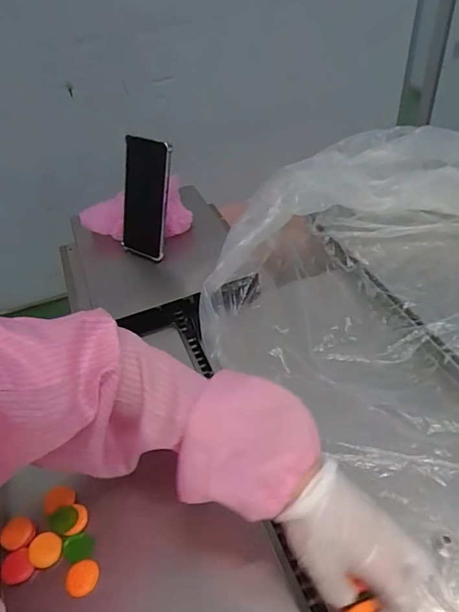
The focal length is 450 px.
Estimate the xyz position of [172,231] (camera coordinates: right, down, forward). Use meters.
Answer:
(-0.090, -0.116, 0.697)

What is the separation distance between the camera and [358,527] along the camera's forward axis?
0.982 ft

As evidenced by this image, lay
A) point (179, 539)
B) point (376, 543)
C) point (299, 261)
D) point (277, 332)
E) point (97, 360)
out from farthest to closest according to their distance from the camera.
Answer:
point (299, 261) → point (277, 332) → point (179, 539) → point (97, 360) → point (376, 543)

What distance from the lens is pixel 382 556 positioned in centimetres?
29.5

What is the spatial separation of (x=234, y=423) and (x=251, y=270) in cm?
33.2

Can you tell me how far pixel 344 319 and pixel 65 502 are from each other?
0.374 meters

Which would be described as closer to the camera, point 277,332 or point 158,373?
point 158,373

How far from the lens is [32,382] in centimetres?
30.5

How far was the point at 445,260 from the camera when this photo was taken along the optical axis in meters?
0.589

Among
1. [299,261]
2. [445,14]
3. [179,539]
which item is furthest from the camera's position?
[445,14]

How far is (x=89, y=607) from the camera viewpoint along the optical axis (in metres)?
0.393

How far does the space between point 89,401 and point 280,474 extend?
0.519ft

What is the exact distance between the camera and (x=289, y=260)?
2.145 ft

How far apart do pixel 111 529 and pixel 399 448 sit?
0.290 meters

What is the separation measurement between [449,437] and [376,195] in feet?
1.211

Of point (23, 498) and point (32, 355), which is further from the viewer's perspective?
point (23, 498)

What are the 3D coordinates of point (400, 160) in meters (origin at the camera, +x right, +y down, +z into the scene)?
(0.243, -0.206, 0.631)

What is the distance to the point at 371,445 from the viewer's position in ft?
1.442

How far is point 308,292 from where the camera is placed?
0.615 metres

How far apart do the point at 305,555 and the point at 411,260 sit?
432 millimetres

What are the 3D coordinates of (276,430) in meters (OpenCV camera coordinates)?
(0.033, 0.086, 0.310)

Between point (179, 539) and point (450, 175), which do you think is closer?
point (179, 539)

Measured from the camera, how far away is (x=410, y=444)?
0.439m
